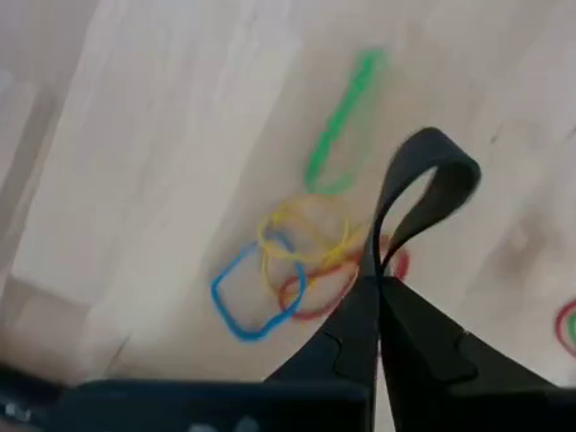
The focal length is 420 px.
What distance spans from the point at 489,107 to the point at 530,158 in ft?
0.116

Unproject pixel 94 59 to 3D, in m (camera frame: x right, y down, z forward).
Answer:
(-0.093, -0.076, 0.210)

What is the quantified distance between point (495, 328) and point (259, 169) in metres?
0.163

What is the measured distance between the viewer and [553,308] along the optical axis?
8.84 inches

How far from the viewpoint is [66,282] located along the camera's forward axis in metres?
0.242

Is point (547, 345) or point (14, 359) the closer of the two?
point (547, 345)

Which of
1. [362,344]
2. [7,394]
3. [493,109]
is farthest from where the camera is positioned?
[7,394]

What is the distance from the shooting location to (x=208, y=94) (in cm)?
21.0

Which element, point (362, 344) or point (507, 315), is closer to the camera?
point (362, 344)

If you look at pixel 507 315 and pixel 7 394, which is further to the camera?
pixel 7 394

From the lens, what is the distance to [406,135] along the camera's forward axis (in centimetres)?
20.7

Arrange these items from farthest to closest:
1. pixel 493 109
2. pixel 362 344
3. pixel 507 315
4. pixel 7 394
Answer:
pixel 7 394 → pixel 507 315 → pixel 493 109 → pixel 362 344

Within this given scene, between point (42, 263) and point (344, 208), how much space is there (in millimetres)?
169

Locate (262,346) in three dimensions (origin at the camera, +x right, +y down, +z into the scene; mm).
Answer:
(-14, 77, 244)

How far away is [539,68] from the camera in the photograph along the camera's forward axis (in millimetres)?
194

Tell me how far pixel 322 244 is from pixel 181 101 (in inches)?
4.02

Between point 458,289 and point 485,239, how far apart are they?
3.2 cm

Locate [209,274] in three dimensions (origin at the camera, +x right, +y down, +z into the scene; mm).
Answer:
(-43, 33, 235)

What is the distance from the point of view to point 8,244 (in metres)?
0.239

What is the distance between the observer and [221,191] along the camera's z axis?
0.729 ft

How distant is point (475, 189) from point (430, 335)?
0.153 meters

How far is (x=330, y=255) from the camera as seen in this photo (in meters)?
0.227

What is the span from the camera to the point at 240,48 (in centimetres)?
20.3
